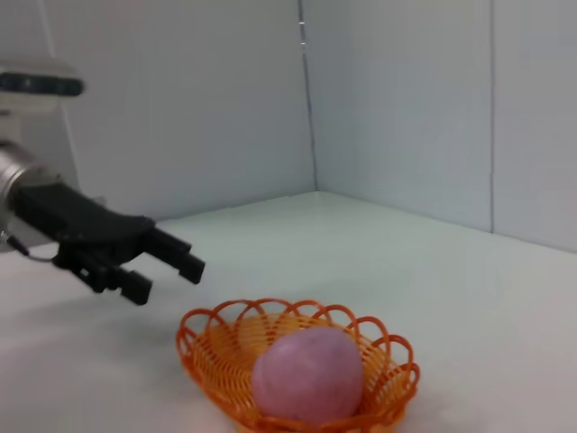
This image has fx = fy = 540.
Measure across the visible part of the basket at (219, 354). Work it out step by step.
True size ~ 13.4 cm
Edges: (183, 365), (416, 365)
Apparent size = 416 - 183 = 233 px
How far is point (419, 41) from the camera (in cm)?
70.2
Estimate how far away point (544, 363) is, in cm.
36.9
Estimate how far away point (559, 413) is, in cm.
31.7
